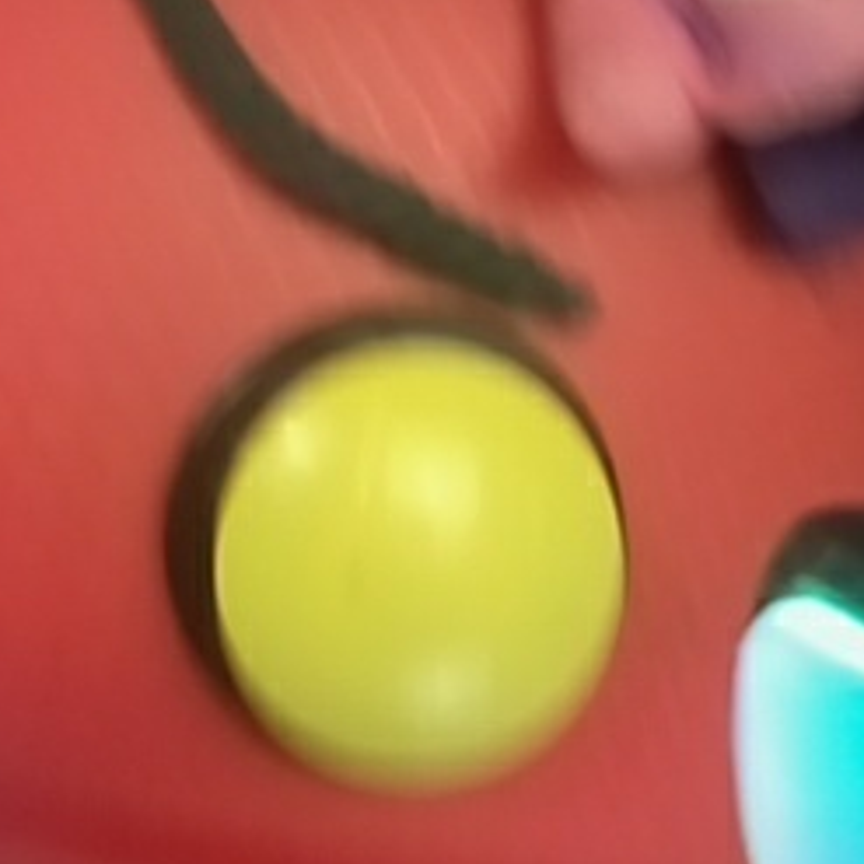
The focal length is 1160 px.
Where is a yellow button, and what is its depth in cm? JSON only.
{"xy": [418, 533], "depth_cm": 19.4}
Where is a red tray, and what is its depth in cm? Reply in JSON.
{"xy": [22, 264], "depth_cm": 22.1}
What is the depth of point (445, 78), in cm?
23.4
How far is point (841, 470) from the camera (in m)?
0.239
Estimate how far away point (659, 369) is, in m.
0.235
